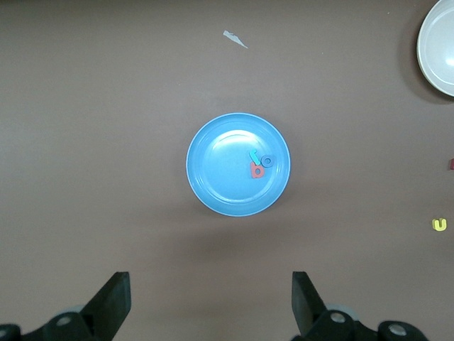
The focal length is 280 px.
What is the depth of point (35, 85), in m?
0.53
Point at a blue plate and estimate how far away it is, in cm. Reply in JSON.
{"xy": [238, 155], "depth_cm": 53.7}
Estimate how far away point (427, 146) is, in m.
0.54
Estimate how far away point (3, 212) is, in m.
0.55
